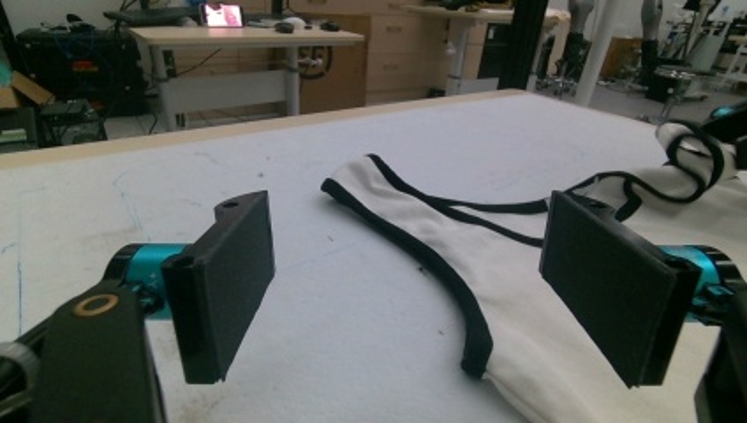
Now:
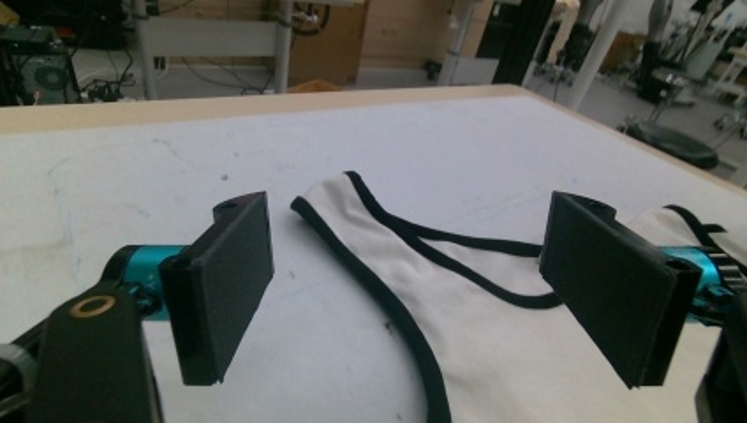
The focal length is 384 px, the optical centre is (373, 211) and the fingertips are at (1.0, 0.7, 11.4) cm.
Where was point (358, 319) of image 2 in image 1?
[394, 266]
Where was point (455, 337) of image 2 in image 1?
[484, 271]
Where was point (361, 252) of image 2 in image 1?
[389, 216]
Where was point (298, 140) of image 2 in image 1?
[320, 143]
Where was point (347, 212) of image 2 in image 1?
[372, 186]
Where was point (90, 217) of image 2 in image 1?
[153, 210]
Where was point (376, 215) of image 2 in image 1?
[398, 187]
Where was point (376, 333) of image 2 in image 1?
[411, 275]
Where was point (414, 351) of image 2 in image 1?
[448, 285]
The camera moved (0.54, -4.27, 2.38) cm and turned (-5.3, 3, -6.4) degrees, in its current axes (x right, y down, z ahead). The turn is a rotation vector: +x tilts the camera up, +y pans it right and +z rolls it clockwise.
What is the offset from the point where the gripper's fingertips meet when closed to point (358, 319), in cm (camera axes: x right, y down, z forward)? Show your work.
Same point in image 1: (394, 266)
Lens distortion: small
With the camera's turn undone = (394, 266) rotated by (5.3, -3, 6.4) degrees = (370, 231)
Shift in y = 231 - 319 = -88 px
Pixels from centre = 231 - 211 = 20 px
Depth = (focal length * move down - pixels from centre * move ahead) / shift = (384 * (-4.27) - 20 * 2.38) / (-88) = (-1639.68 - 47.6) / (-88) = -1687.28 / (-88) = 19.2 cm
Right of the camera = (x - centre x) * depth / focal length = (358 - 373) * 19.2 / 384 = -0.8 cm
Down from the camera = (y - centre y) * depth / focal length = (319 - 211) * 19.2 / 384 = 5.4 cm
From the fingertips = (right, down, depth) - fingertips = (-0.8, 5.4, 19.2) - (1.0, 0.7, 11.4) = (-1.8, 4.7, 7.8) cm
Between the fingers? no
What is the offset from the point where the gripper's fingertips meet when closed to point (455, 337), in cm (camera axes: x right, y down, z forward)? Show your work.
Same point in image 1: (484, 271)
Lens distortion: small
With the camera's turn undone = (484, 271) rotated by (5.3, -3, 6.4) degrees = (456, 245)
Shift in y = 245 - 337 = -92 px
Pixels from centre = 245 - 211 = 34 px
Depth = (focal length * move down - pixels from centre * move ahead) / shift = (384 * (-4.27) - 34 * 2.38) / (-92) = (-1639.68 - 80.92) / (-92) = -1720.6 / (-92) = 18.7 cm
Right of the camera = (x - centre x) * depth / focal length = (455 - 373) * 18.7 / 384 = 4.0 cm
Down from the camera = (y - centre y) * depth / focal length = (337 - 211) * 18.7 / 384 = 6.1 cm
From the fingertips = (right, down, depth) - fingertips = (4.0, 6.1, 18.7) - (1.0, 0.7, 11.4) = (3.0, 5.4, 7.3) cm
Between the fingers? no
